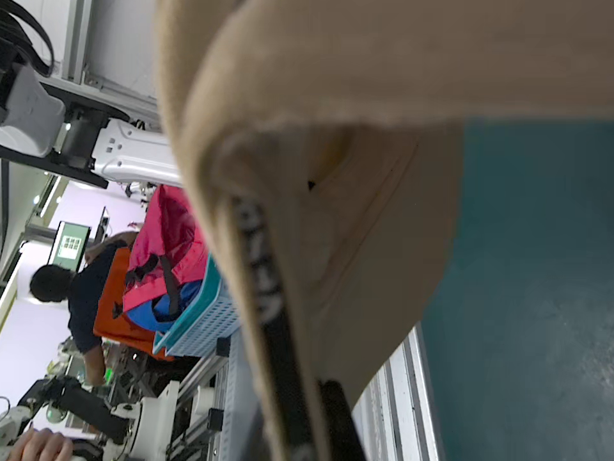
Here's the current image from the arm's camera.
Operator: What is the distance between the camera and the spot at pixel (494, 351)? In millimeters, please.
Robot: Close to 302 millimeters.
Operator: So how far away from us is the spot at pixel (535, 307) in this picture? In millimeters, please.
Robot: 283 millimeters, roughly.
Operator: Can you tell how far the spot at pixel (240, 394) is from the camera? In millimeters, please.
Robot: It's about 725 millimeters away.
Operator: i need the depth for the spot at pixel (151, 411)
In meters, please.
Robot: Somewhere near 1.035 meters.
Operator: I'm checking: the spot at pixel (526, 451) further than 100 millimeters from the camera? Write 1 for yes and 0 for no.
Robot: 1
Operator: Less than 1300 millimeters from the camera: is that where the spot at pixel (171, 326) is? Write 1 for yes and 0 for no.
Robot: 1
